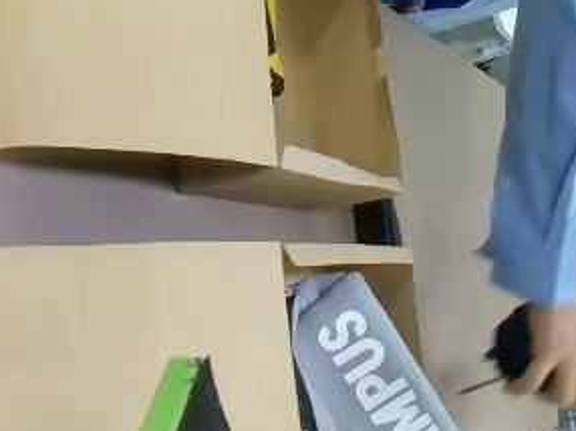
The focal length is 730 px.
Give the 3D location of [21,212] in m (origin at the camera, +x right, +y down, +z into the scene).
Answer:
(-0.148, 0.000, 0.388)

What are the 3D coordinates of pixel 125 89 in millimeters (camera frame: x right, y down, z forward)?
(-88, -65, 381)

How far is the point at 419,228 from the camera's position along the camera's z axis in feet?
2.62

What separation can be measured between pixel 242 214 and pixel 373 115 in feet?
0.49

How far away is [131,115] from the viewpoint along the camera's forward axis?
38.0 centimetres

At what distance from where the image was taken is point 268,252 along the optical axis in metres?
0.43

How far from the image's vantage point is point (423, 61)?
89.0cm

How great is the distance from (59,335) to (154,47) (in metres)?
0.16

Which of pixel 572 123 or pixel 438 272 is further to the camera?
pixel 438 272

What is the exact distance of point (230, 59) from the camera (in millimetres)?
427

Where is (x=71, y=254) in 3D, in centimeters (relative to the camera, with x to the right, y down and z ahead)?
(-10.5, 2.0, 34.4)

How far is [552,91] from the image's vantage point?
505 mm

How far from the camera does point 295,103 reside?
62.5 cm

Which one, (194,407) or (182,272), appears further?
(182,272)

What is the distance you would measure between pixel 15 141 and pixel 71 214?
0.258ft

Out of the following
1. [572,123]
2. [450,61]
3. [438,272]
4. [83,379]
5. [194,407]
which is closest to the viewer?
[194,407]

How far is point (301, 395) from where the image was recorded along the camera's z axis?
1.644 feet

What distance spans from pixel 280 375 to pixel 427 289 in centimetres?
40.6

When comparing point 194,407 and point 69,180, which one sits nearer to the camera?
point 194,407

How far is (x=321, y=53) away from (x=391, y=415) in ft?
1.05

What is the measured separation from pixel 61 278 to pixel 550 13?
1.252 feet

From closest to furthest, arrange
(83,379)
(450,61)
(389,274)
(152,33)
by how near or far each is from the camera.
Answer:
1. (83,379)
2. (152,33)
3. (389,274)
4. (450,61)

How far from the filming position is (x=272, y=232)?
57.6 centimetres
